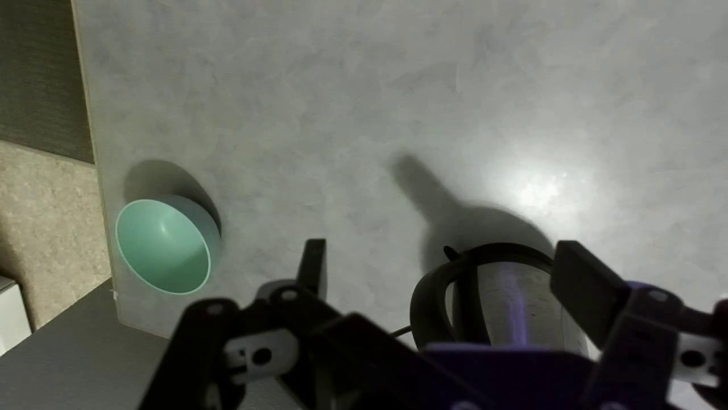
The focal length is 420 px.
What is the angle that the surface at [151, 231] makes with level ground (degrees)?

45

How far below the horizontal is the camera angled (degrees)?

62

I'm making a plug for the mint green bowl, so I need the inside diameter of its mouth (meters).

0.134

